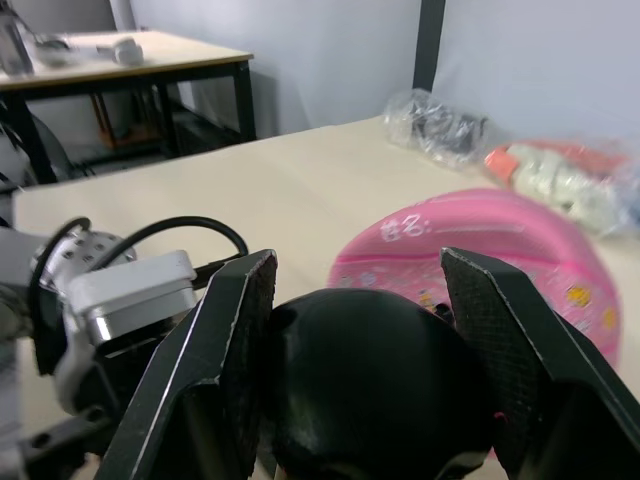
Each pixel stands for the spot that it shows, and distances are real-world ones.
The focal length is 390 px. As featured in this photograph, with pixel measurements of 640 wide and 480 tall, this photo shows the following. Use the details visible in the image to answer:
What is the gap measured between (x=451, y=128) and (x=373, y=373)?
70.6 centimetres

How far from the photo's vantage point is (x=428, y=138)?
72.5cm

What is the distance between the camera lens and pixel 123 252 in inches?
8.45

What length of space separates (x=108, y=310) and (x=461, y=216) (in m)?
0.19

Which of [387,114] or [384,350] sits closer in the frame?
[384,350]

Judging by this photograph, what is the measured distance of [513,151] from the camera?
1.958 ft

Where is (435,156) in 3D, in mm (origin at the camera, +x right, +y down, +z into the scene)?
(212, -148, 719)

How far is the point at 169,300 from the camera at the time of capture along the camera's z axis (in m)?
0.16

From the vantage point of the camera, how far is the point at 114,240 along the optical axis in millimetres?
237

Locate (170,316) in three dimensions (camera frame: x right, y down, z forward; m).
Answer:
(-0.062, 0.033, 0.163)

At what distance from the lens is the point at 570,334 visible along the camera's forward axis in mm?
61

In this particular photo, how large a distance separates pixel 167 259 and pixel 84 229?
103 millimetres

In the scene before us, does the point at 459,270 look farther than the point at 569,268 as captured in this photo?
No

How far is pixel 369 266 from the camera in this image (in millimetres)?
270

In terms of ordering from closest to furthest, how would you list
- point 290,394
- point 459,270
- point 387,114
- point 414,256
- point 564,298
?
point 290,394 → point 459,270 → point 564,298 → point 414,256 → point 387,114

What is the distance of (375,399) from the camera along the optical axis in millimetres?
64

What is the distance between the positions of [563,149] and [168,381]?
68.8cm

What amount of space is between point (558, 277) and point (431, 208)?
7.9 centimetres

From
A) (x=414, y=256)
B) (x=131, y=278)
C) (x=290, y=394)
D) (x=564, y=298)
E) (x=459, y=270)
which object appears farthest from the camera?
(x=414, y=256)

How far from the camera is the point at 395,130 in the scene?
76.0 centimetres

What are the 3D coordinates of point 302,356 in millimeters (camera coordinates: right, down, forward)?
(-3, 21, 70)

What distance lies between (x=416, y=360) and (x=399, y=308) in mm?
14

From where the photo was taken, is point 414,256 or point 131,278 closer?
point 131,278
